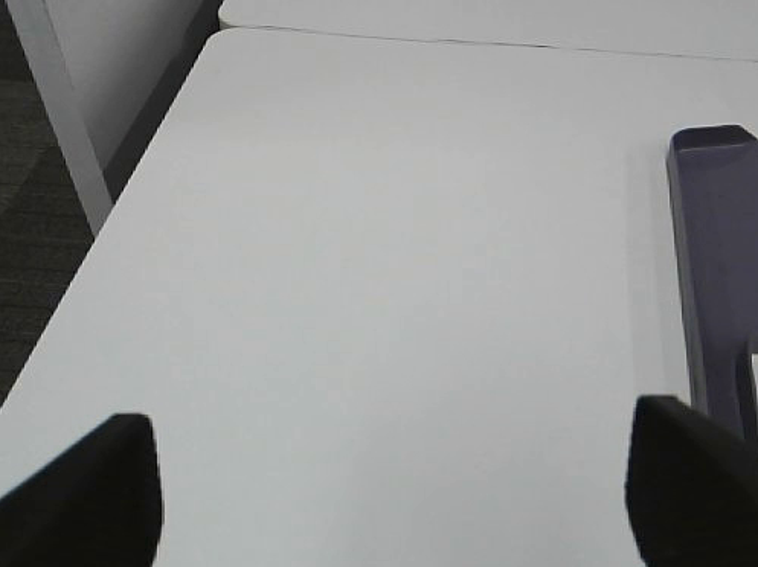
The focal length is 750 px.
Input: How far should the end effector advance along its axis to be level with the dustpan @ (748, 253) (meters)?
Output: 0.347
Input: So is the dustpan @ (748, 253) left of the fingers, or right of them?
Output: right
